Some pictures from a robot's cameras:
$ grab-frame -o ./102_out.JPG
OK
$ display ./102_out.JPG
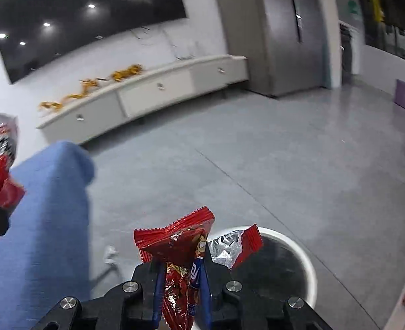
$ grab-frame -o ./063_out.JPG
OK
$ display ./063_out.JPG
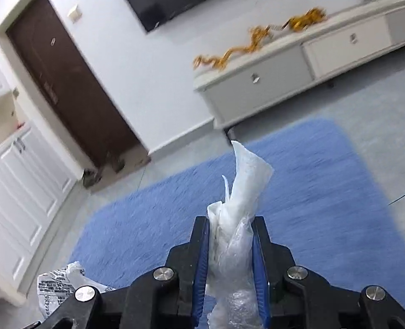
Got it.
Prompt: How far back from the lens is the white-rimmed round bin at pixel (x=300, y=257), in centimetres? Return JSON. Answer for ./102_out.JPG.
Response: {"estimate_cm": 32}

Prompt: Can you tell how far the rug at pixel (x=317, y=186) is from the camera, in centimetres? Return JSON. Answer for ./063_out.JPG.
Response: {"estimate_cm": 30}

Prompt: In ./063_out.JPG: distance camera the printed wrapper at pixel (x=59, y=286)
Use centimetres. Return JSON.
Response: {"estimate_cm": 17}

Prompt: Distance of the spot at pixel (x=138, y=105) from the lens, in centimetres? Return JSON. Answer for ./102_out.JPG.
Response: {"estimate_cm": 145}

